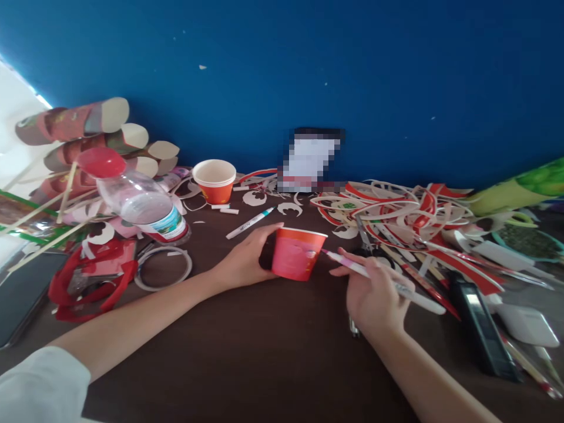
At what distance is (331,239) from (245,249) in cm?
17.4

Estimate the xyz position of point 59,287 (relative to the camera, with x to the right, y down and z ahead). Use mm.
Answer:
(-310, 144, 194)

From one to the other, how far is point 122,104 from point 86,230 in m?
0.288

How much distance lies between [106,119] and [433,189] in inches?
21.25

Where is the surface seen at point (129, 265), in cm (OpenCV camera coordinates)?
(-20.9, 10.1, 21.5)

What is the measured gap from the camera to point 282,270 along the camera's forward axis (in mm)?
266

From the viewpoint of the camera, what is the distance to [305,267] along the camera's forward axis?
0.265m

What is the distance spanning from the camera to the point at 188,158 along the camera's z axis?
1.183ft

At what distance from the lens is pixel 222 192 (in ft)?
1.117

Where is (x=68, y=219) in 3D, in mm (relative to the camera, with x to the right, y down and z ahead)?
(-359, 18, 239)

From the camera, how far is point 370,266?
24.5cm

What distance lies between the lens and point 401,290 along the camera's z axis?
0.241 metres

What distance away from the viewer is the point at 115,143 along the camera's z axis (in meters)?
0.221

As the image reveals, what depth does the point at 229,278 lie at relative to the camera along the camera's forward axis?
0.242 metres

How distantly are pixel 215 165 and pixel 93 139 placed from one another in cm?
21.4

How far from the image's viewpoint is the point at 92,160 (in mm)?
114

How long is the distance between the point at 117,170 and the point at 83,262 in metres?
0.253
